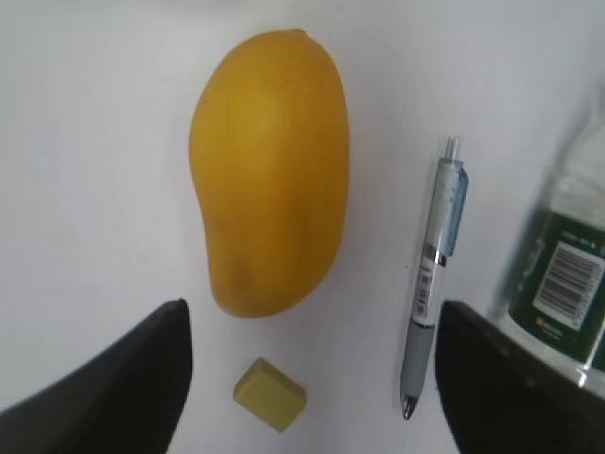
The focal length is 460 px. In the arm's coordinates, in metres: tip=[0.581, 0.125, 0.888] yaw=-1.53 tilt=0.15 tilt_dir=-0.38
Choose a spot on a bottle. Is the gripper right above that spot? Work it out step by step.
Bottle: pixel (549, 307)
Where the gripper would land: (301, 265)
Gap right in the picture ≈ 0.107 m
Gap up in the picture ≈ -0.024 m
Picture right, in the arm's axes = (cos(yaw), sin(yaw)) = (cos(-1.53), sin(-1.53)) = (0.041, -0.999)
Picture up, in the arm's axes = (-sin(yaw), cos(yaw)) = (0.999, 0.041)
Move = gap right · picture right + gap up · picture up = 0.107 · (0.041, -0.999) + (-0.024) · (0.999, 0.041) = (-0.020, -0.108) m
New position = tip + move = (0.581, 0.125) + (-0.020, -0.108) = (0.561, 0.017) m
Length of the move = √((-0.020)² + (-0.108)²) = 0.110 m
Lined up (within 0.02 m)? 0.110 ≥ 0.02, so no
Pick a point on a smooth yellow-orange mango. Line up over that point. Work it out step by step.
Smooth yellow-orange mango: pixel (269, 137)
Where the gripper would land: (301, 265)
Gap right in the picture ≈ -0.012 m
Gap up in the picture ≈ 0.050 m
Picture right, in the arm's axes = (cos(yaw), sin(yaw)) = (cos(-1.53), sin(-1.53)) = (0.041, -0.999)
Picture up, in the arm's axes = (-sin(yaw), cos(yaw)) = (0.999, 0.041)
Move = gap right · picture right + gap up · picture up = -0.012 · (0.041, -0.999) + 0.050 · (0.999, 0.041) = (0.049, 0.014) m
New position = tip + move = (0.581, 0.125) + (0.049, 0.014) = (0.630, 0.139) m
Length of the move = √(0.049² + 0.014²) = 0.051 m
Lined up before the move (within 0.02 m)? 0.051 ≥ 0.02, so no
